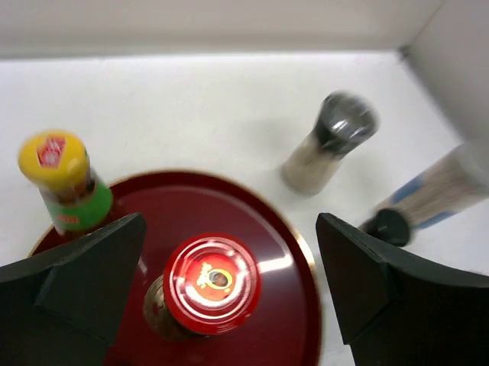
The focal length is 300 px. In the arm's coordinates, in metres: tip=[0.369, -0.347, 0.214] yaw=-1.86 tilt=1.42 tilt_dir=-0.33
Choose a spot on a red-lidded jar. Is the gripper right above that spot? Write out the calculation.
Red-lidded jar: pixel (210, 284)
Spot straight below the gripper: (211, 258)
Gap right in the picture ≈ 0.000 m
Gap up in the picture ≈ -0.018 m
Picture right, in the arm's axes = (cos(yaw), sin(yaw)) = (cos(-1.86), sin(-1.86)) = (-0.285, -0.958)
Picture up, in the arm's axes = (-sin(yaw), cos(yaw)) = (0.958, -0.285)
Move = gap right × picture right + gap up × picture up = 0.000 × (-0.285, -0.958) + (-0.018) × (0.958, -0.285) = (-0.017, 0.005) m
Goal = tip + move = (0.369, -0.347) + (-0.017, 0.005) = (0.352, -0.342) m
Distance to move = √((-0.017)² + 0.005²) = 0.018 m
Lined up (within 0.02 m)? 0.018 < 0.02, so yes
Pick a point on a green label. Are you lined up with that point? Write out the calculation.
Green label: pixel (82, 210)
Spot straight below the gripper: (211, 258)
Gap right in the picture ≈ -0.085 m
Gap up in the picture ≈ 0.022 m
Picture right, in the arm's axes = (cos(yaw), sin(yaw)) = (cos(-1.86), sin(-1.86)) = (-0.285, -0.958)
Picture up, in the arm's axes = (-sin(yaw), cos(yaw)) = (0.958, -0.285)
Move = gap right × picture right + gap up × picture up = -0.085 × (-0.285, -0.958) + 0.022 × (0.958, -0.285) = (0.045, 0.075) m
Goal = tip + move = (0.369, -0.347) + (0.045, 0.075) = (0.414, -0.272) m
Distance to move = √(0.045² + 0.075²) = 0.087 m
Lined up (within 0.02 m)? 0.087 ≥ 0.02, so no
